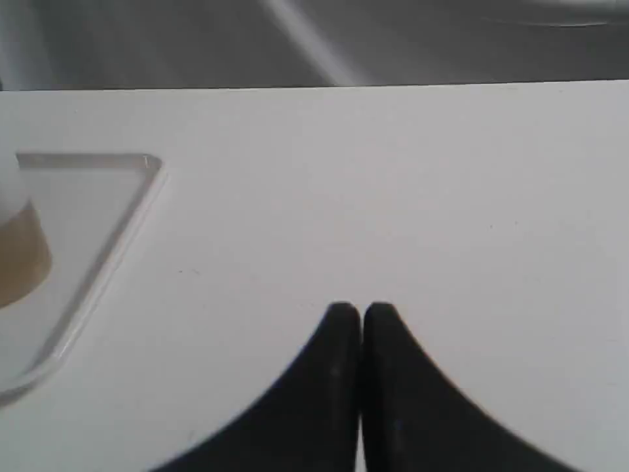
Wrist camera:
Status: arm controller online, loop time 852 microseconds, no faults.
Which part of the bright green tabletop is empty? The tabletop is white, not green; its middle and right are empty
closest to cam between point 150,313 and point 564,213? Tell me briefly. Point 150,313, it seems.
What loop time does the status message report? 852 microseconds
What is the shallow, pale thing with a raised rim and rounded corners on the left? A tray
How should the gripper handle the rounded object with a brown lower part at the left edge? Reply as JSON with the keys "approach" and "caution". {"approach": "Move left until the whole object is in view, then close the fingers gently around its sides", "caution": "It is cut off by the edge of the photo, so check its shape before gripping"}
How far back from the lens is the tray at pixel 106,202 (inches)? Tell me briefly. Somewhere near 19 in.
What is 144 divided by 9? 16
